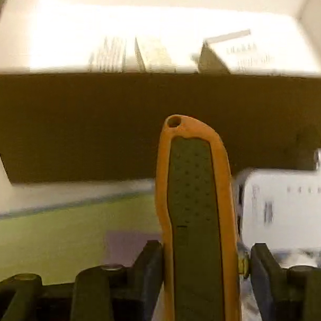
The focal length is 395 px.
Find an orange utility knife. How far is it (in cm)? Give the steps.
Position in the image: (198, 237)
Endpoints: (162, 238), (237, 235)
Size in the image = sqrt((237 - 162)^2 + (238 - 235)^2) = 75 px
Actual size ≈ 2.9 cm
Depth = focal length * actual size / size in the image = 395 * 2.9 / 75 = 15.3 cm
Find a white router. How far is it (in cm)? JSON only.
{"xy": [293, 213], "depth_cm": 27.2}
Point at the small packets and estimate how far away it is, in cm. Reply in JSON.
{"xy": [162, 55], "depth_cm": 33.9}
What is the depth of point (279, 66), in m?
0.375
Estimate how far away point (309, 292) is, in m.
0.089
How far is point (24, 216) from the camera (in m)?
0.272
